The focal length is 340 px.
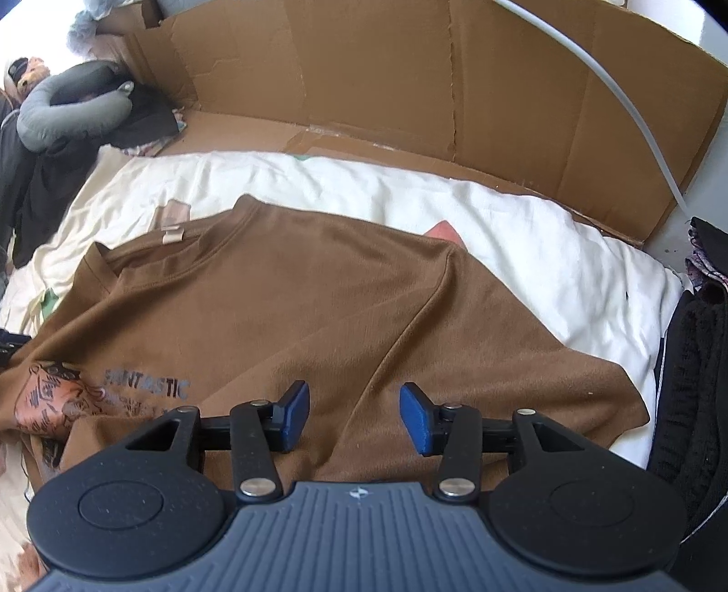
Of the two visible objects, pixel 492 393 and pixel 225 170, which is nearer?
pixel 492 393

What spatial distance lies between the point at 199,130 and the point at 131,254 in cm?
31.7

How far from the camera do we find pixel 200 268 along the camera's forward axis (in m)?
0.286

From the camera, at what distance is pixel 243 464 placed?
62 millimetres

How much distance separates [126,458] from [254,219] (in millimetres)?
276

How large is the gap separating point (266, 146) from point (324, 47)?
165mm

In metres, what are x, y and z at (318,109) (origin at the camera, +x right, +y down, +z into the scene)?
(-0.058, -0.266, 0.387)

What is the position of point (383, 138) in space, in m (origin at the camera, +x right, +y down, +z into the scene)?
(0.026, -0.207, 0.368)

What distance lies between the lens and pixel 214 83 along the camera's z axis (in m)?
0.446

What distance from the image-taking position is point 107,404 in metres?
0.227

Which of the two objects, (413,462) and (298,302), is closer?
(413,462)

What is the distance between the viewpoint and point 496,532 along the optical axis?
0.044m

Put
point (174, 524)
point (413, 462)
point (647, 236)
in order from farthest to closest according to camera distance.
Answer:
point (647, 236)
point (413, 462)
point (174, 524)

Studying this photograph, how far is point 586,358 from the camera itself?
0.181 meters

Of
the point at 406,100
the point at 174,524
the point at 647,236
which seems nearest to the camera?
the point at 174,524

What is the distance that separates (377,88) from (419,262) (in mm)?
215

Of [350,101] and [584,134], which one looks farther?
[350,101]

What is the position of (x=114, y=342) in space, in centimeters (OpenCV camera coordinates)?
(-23.7, 3.0, 25.9)

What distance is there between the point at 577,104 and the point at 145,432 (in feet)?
1.077

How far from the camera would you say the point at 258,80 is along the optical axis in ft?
1.291

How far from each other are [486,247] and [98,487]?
0.273m

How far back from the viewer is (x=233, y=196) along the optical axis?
33.6 cm

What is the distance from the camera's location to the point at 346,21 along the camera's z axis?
25.1cm
